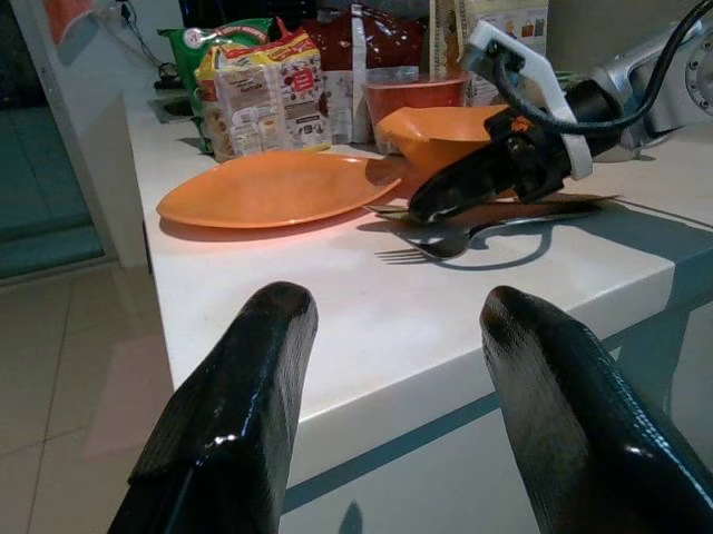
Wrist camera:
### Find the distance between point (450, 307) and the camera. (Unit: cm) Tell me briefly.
Around 26.4 centimeters.

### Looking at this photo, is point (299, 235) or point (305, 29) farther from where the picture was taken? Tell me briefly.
Point (305, 29), by depth.

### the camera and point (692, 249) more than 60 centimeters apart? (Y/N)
N

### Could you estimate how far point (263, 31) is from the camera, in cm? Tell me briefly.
62.1 centimeters from the camera.

